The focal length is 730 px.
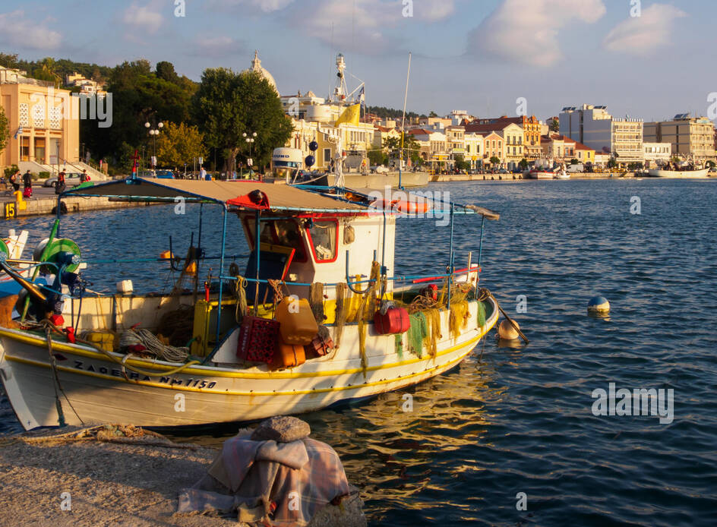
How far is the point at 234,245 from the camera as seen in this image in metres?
42.5

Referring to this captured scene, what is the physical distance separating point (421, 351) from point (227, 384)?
4223 millimetres

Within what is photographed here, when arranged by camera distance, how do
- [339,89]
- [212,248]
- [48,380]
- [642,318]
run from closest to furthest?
[48,380] → [642,318] → [339,89] → [212,248]

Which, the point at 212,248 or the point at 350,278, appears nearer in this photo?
the point at 350,278

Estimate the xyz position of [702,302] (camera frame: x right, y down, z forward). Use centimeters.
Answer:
(1140, 130, 2349)

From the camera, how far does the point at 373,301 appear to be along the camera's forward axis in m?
14.2

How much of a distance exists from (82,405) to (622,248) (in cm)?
3222

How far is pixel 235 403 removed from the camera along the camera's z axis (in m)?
12.5

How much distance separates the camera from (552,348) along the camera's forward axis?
18.5 metres

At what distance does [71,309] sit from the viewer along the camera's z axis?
1361 cm

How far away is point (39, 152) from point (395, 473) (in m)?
70.7

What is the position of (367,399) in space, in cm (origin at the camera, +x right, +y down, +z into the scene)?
(18, 264, 1427)

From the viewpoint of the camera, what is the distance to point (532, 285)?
89.7 feet

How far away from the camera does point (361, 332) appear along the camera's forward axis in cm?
1354

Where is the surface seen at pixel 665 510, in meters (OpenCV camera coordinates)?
(4.26, 3.43, 9.95)

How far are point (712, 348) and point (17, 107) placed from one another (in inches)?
2600

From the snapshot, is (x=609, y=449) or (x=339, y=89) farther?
(x=339, y=89)

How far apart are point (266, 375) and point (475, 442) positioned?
3797mm

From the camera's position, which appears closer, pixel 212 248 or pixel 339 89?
pixel 339 89

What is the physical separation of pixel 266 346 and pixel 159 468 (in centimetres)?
351

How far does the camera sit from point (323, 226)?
14.4 m

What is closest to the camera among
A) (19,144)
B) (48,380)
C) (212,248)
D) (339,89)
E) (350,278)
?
(48,380)

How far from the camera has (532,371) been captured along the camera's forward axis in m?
16.7
